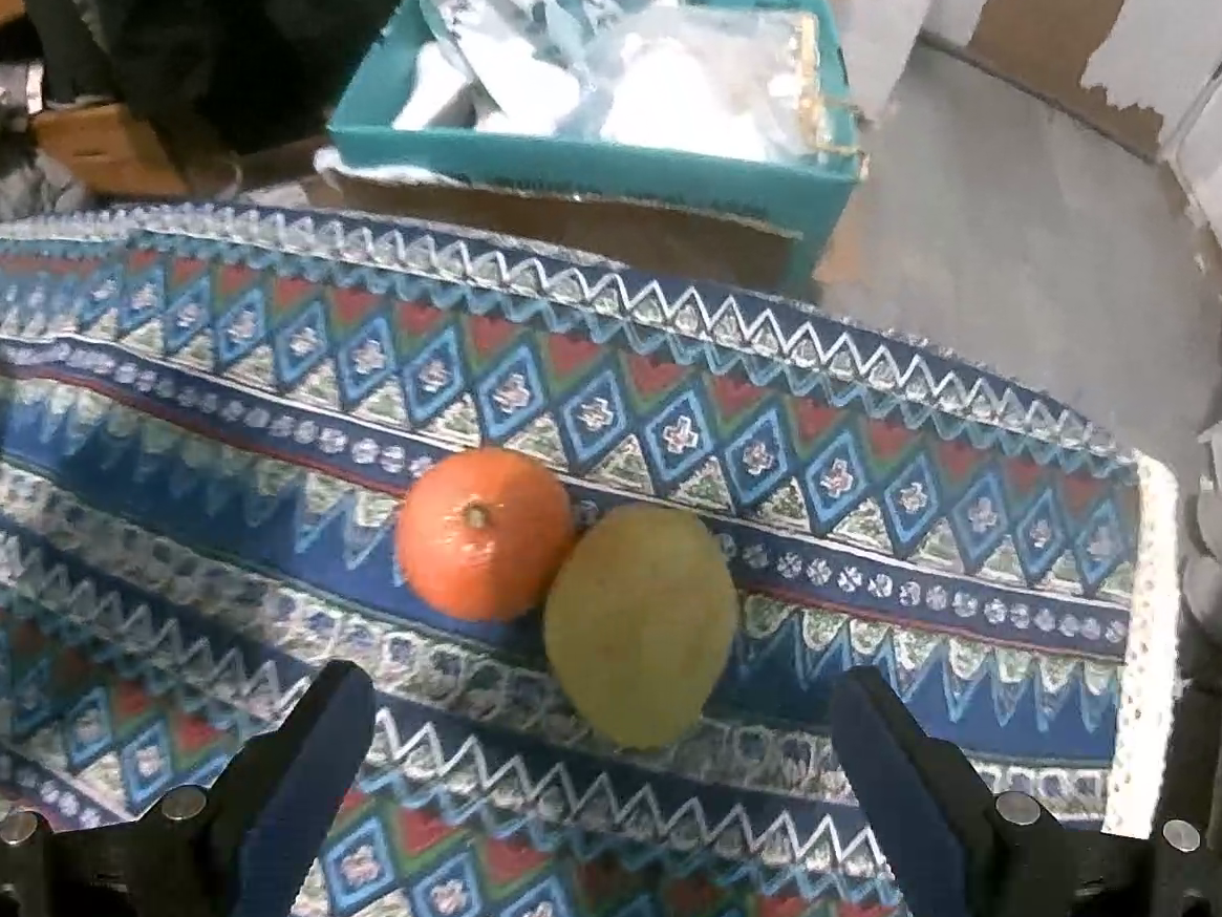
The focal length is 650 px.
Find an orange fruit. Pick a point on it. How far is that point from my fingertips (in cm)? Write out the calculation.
Where the fingertips would meet: pixel (607, 680), depth ~ 12.9 cm
Orange fruit: pixel (486, 530), depth ~ 20.9 cm
Ahead = object depth - fingertip depth = 20.9 - 12.9 = 8.0 cm
Right of the fingertips ~ -3.9 cm
Down from the fingertips ~ -2.7 cm
Distance = sqrt(ahead**2 + right**2 + down**2) = sqrt(8.0**2 + (-3.9)**2 + (-2.7)**2) = 9.3 cm
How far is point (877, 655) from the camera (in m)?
0.246
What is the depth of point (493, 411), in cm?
27.2
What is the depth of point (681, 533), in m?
0.202
